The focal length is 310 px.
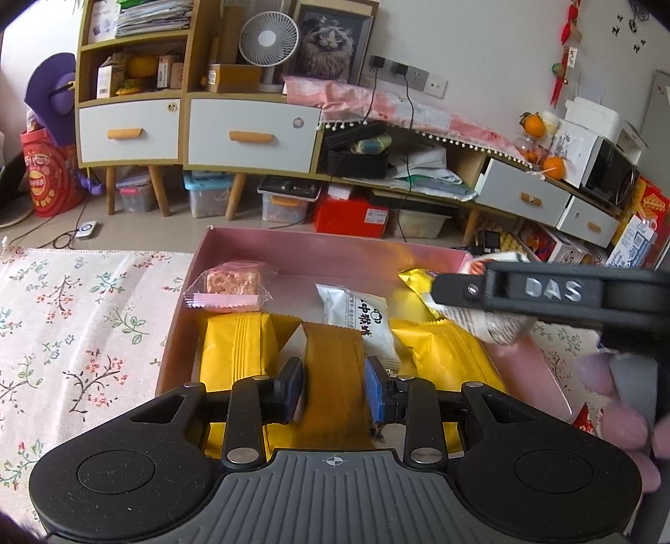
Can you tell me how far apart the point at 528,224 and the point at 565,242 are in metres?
0.25

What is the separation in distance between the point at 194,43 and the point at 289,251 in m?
0.77

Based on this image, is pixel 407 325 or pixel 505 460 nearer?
pixel 505 460

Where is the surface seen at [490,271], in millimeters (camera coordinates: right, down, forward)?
(54, -6, 100)

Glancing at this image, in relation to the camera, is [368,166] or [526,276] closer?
[526,276]

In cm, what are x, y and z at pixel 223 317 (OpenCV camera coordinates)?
(-6.4, 1.6, 17.1)

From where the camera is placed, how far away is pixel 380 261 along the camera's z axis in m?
0.29

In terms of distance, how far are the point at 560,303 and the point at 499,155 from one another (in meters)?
1.02

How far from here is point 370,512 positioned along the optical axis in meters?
0.04

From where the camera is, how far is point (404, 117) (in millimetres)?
787

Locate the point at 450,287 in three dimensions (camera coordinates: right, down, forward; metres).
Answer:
(0.055, -0.001, 0.145)

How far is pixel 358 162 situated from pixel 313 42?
47.2 centimetres

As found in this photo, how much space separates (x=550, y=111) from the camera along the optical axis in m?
0.98

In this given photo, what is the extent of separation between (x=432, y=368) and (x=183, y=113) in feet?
2.82

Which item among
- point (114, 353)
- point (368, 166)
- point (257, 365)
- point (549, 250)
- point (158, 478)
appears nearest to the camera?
point (158, 478)

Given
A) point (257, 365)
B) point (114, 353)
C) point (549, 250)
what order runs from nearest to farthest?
point (257, 365) → point (114, 353) → point (549, 250)

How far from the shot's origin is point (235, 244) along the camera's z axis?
24.9cm

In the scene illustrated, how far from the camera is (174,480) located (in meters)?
0.05

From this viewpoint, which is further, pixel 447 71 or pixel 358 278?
pixel 447 71

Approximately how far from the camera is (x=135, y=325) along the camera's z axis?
20.1 centimetres

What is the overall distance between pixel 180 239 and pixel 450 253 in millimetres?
785

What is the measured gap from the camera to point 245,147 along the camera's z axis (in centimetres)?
77.9

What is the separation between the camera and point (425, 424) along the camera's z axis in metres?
0.07
